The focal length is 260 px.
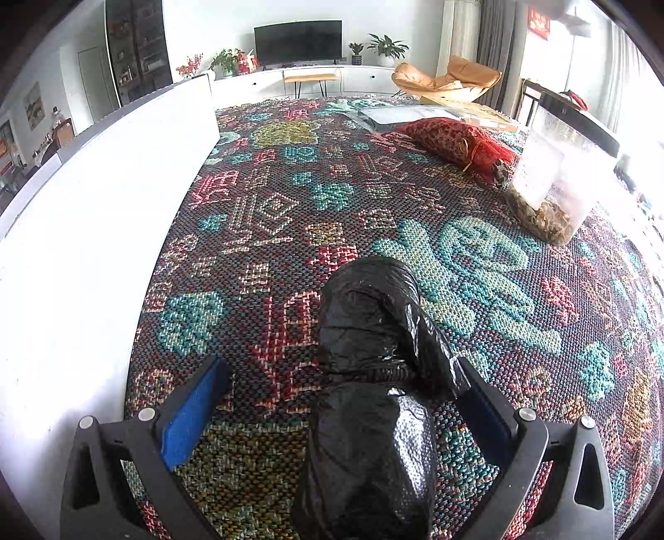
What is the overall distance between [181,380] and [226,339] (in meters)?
0.034

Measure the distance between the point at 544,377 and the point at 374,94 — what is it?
2889mm

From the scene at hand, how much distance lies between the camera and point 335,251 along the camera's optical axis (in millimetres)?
159

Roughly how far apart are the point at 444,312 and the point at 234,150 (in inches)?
11.20

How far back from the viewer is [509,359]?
0.378 ft

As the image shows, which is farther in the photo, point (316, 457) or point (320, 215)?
point (320, 215)

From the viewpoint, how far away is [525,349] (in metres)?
0.118

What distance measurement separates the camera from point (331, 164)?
0.746 feet

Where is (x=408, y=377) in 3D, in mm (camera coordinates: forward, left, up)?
(88, -27, -34)

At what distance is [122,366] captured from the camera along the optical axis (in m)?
0.100

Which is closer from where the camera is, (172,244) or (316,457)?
(316,457)

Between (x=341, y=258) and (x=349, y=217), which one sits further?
(x=349, y=217)

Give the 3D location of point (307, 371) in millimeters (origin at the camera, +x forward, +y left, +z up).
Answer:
(115, 13, -40)

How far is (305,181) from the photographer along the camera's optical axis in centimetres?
20.8

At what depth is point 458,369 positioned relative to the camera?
0.289 ft

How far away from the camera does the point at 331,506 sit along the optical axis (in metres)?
0.050

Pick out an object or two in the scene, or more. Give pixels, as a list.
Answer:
- clear lidded jar [556,183]

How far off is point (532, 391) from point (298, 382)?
0.419ft
